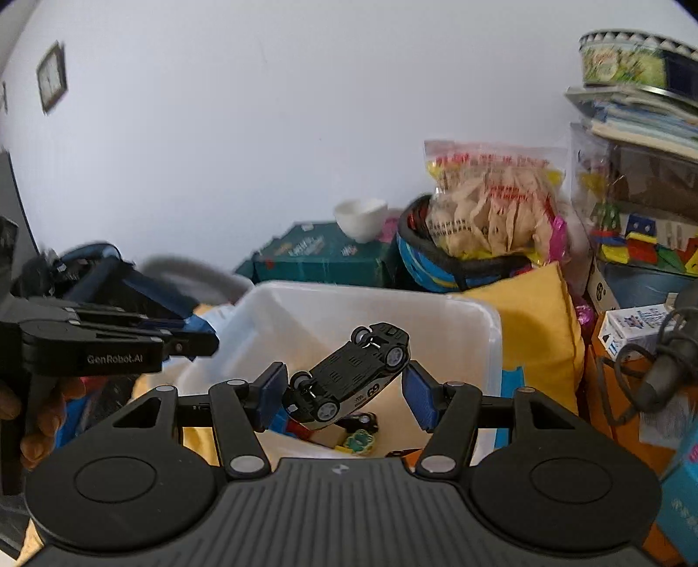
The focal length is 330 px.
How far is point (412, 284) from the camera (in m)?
0.544
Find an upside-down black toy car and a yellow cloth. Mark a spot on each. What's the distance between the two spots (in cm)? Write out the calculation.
Upside-down black toy car: pixel (349, 375), depth ≈ 12.6 cm
Yellow cloth: pixel (541, 331), depth ≈ 32.9 cm
Offset in the image plane ≈ 22.2 cm
Depth offset = 32.9 − 12.6 = 20.3 cm
Straight-line distance = √(offset in the image plane² + depth offset²) = √(22.2² + 20.3²) = 30.1 cm
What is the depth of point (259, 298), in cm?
34.3
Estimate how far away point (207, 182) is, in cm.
66.8
